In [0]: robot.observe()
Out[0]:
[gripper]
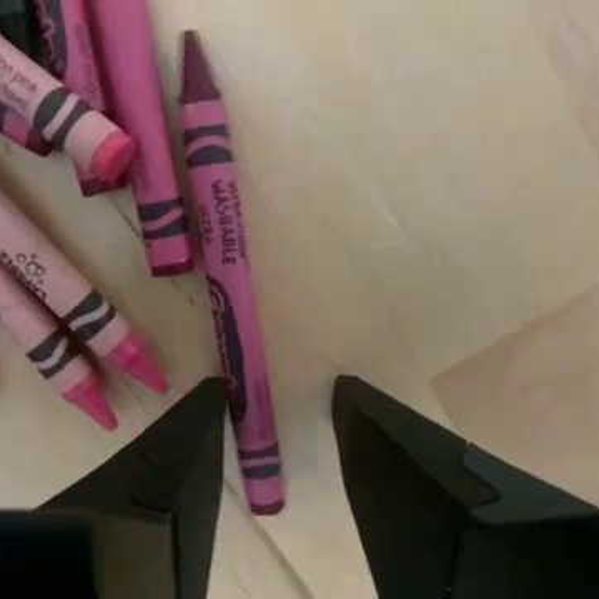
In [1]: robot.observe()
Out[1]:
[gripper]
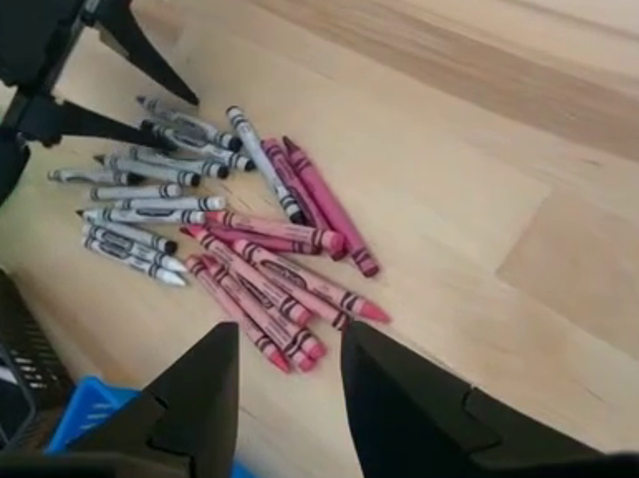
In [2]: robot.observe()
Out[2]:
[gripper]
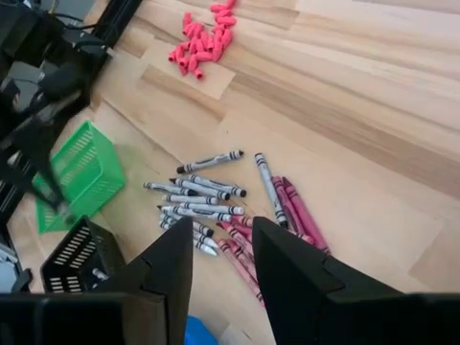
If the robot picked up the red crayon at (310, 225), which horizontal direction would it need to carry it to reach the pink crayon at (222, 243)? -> left
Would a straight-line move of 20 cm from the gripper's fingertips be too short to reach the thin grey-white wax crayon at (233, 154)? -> Yes.
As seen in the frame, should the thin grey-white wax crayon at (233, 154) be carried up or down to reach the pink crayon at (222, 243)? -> down
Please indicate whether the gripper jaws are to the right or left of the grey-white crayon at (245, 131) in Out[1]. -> right
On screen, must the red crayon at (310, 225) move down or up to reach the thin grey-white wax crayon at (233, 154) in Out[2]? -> up
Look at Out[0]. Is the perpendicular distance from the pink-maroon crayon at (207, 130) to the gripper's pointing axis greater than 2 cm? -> Yes.
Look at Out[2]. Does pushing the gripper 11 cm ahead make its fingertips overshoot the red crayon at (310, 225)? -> No.
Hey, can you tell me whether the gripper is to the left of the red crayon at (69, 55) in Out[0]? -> No.
